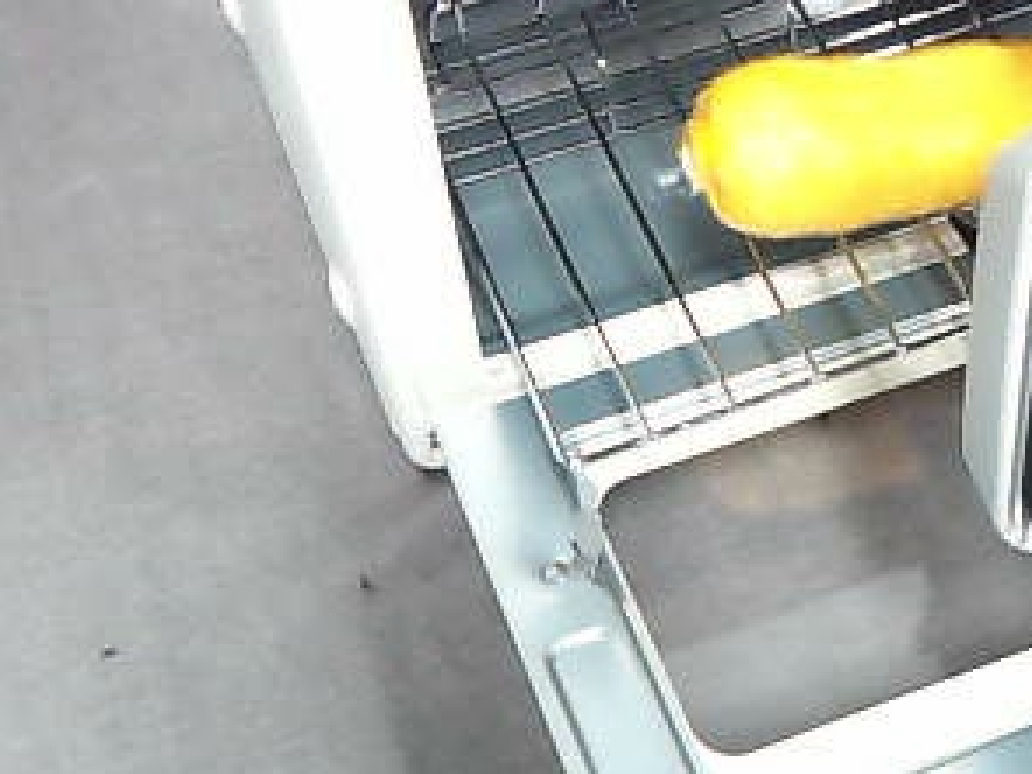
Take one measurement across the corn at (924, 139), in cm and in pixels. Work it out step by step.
Actual size: about 4.1 cm
Endpoints: (917, 46), (930, 214)
Apparent size = sqrt((930 - 917)^2 + (214 - 46)^2) = 169 px
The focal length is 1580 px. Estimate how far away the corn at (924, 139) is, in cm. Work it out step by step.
Depth = focal length * actual size / apparent size = 1580 * 4.1 / 169 = 38.3 cm
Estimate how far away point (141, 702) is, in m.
0.442
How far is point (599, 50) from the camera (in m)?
0.483
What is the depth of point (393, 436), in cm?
48.3
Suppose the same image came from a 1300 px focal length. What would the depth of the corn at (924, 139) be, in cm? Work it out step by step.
Depth = focal length * actual size / apparent size = 1300 * 4.1 / 169 = 31.5 cm
